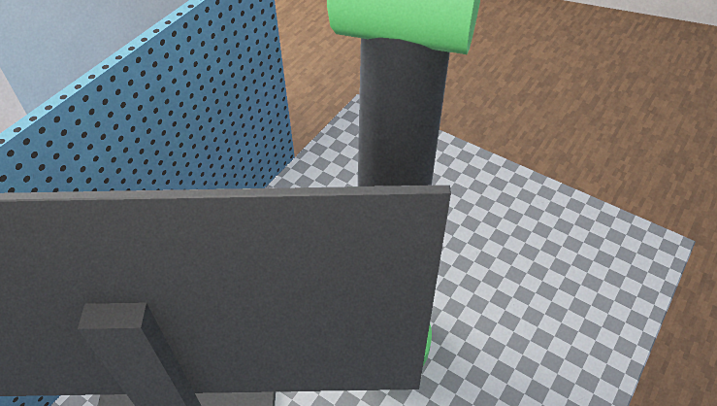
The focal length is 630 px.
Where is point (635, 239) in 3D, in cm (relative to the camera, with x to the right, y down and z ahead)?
(41.2, 5.4, 94.2)

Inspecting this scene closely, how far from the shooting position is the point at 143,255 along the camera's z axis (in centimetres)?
50.7

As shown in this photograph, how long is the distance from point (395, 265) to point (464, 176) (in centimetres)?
52.8

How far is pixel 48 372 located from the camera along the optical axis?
2.212 feet

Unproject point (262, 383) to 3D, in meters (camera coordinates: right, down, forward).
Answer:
(-0.107, 0.201, 0.704)

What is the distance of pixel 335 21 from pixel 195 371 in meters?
0.412

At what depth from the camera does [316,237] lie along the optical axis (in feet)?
1.610

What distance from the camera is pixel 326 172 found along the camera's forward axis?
3.385 feet

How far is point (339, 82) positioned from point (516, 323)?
1.833 m

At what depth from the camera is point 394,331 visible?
613mm

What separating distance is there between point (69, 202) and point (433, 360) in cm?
52.2

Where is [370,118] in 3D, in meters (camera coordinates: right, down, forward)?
(0.010, -0.071, 0.531)

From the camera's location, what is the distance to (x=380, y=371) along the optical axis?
0.684 metres

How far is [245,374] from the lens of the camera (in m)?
0.685

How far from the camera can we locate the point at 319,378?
69.6 cm

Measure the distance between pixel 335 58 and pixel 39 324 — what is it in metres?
2.177

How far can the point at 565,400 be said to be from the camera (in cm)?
78.8

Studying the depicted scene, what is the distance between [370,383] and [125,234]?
34.4 centimetres
